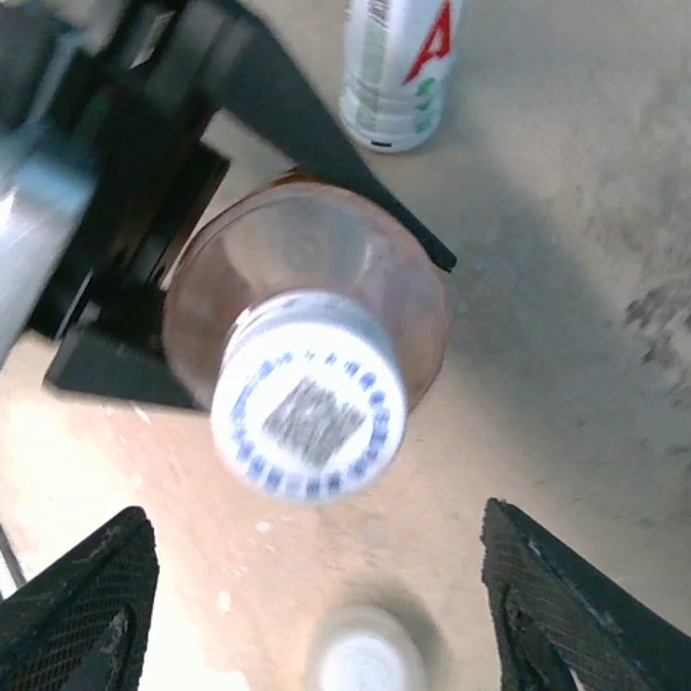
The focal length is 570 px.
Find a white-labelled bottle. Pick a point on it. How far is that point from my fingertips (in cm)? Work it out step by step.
Where the fingertips would meet: pixel (318, 534), depth ≈ 9.6 cm
White-labelled bottle: pixel (403, 74), depth ≈ 30.0 cm
Forward = object depth − fingertip depth = 30.0 − 9.6 = 20.4 cm
Right of the fingertips ≈ 4.9 cm
Down from the fingertips ≈ -17.6 cm
Straight-line distance = √(forward² + right² + down²) = √(20.4² + 4.9² + (-17.6)²) = 27.4 cm
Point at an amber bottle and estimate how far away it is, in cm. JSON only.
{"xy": [411, 288], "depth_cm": 12.2}
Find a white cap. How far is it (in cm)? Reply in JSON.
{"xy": [310, 415], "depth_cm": 8.4}
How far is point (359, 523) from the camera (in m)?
0.312
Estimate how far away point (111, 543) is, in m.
0.078
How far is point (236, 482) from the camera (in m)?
0.320
